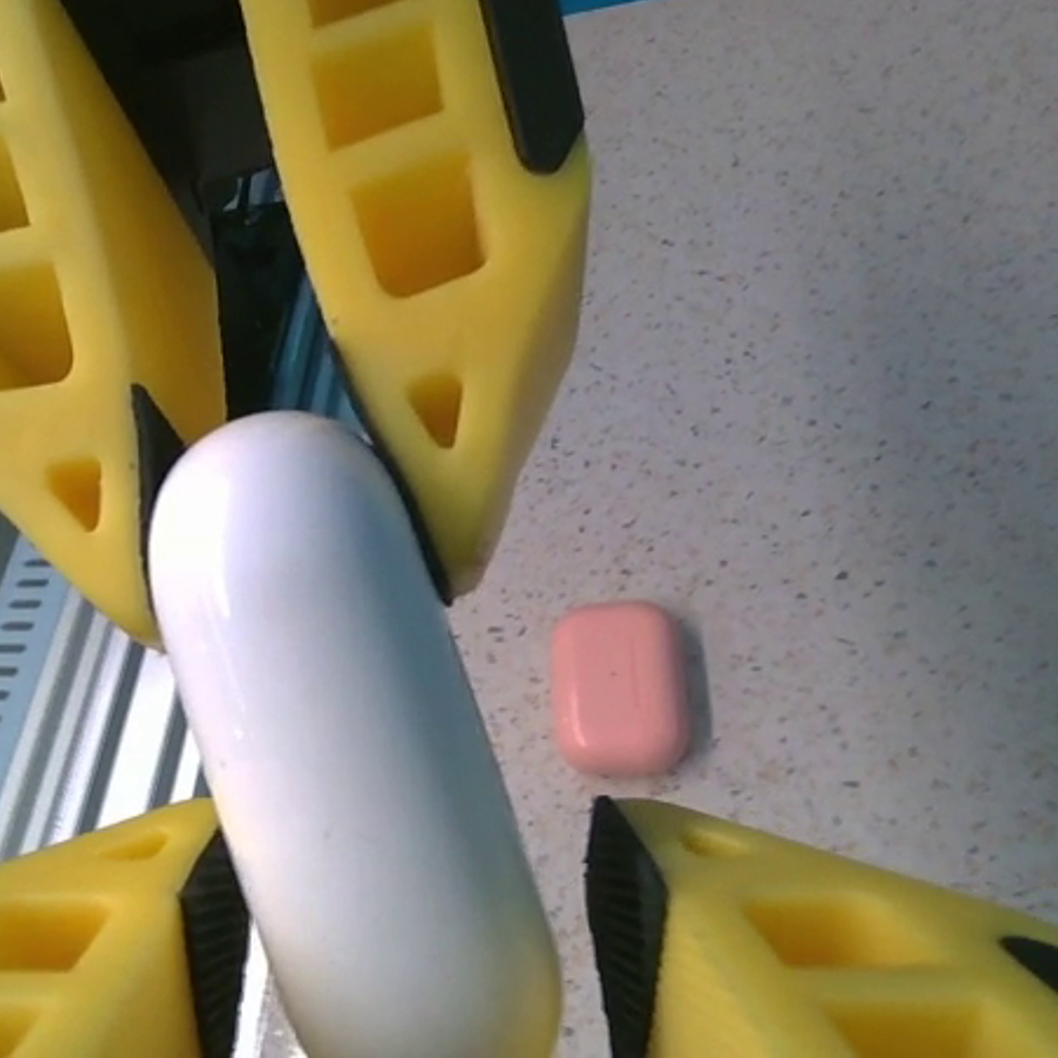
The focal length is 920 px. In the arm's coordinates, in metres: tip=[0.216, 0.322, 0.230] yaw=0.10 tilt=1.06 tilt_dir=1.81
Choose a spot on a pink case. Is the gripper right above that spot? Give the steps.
Pink case: pixel (618, 653)
Where the gripper would land: (418, 845)
Error right in the picture ~ 0.018 m
Error up in the picture ~ 0.106 m
Picture right, in the arm's axes = (cos(yaw), sin(yaw)) = (cos(0.10), sin(0.10)) = (0.995, 0.100)
Picture up, in the arm's axes = (-sin(yaw), cos(yaw)) = (-0.100, 0.995)
Move = error right * picture right + error up * picture up = 0.018 * (0.995, 0.100) + 0.106 * (-0.100, 0.995) = (0.007, 0.107) m
Target = tip + move = (0.216, 0.322) + (0.007, 0.107) = (0.223, 0.429) m
Length of the move = sqrt(0.007**2 + 0.107**2) = 0.107 m
Lined up (within 0.02 m)? 0.107 >= 0.02, so no
